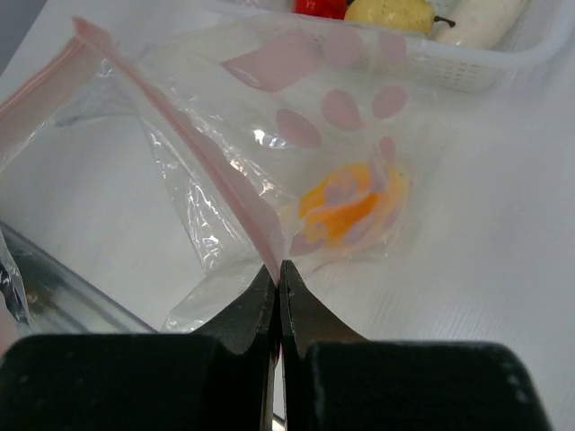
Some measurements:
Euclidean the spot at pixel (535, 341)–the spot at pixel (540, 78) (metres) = 0.257
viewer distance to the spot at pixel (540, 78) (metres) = 0.352
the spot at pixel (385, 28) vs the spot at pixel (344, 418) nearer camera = spot at pixel (344, 418)
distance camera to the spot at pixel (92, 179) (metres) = 0.480
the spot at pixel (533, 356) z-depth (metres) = 0.301
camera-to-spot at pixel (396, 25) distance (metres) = 0.332
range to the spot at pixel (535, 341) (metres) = 0.303
